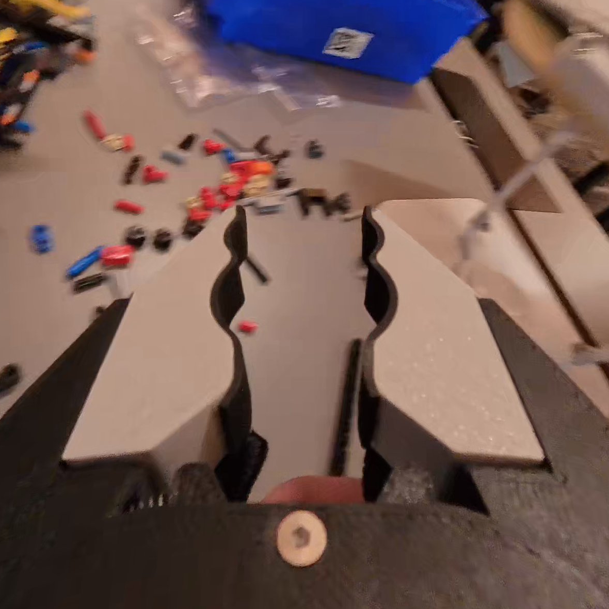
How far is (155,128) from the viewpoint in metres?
0.29

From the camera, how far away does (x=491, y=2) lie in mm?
2124

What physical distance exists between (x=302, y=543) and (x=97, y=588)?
2.3 centimetres

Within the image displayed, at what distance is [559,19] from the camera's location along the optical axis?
230 millimetres

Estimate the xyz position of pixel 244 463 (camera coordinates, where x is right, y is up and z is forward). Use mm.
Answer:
(-29, -77, 219)

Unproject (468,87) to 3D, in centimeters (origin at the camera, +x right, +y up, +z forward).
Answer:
(24.1, 31.7, 56.7)

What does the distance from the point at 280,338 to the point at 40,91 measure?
9.06 inches

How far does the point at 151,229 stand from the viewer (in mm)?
255

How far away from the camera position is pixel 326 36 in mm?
392

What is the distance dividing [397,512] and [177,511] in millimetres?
27

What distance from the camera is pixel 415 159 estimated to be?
418mm

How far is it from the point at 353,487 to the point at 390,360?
6.80 inches

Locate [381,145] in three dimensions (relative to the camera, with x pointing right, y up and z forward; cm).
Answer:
(7.9, 16.3, 40.4)

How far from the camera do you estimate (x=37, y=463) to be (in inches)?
2.53

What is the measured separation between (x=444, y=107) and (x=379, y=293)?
0.52 meters

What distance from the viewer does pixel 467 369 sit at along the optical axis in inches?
3.07

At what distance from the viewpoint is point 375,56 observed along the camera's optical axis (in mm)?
436
